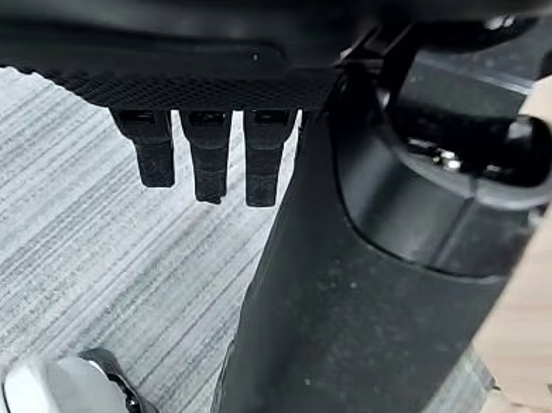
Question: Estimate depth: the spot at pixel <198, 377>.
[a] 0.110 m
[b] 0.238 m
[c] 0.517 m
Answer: [c] 0.517 m

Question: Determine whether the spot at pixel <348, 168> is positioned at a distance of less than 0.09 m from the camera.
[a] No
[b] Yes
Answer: [b] Yes

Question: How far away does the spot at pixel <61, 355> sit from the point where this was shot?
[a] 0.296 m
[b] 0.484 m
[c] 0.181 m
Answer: [b] 0.484 m

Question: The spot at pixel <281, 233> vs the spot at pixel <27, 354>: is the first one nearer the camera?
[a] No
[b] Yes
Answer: [b] Yes

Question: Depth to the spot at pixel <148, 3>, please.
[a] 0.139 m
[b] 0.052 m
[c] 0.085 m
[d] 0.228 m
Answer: [b] 0.052 m

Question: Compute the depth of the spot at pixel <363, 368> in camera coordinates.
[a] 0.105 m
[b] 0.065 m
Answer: [b] 0.065 m

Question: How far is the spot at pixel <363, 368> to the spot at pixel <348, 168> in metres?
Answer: 0.029 m

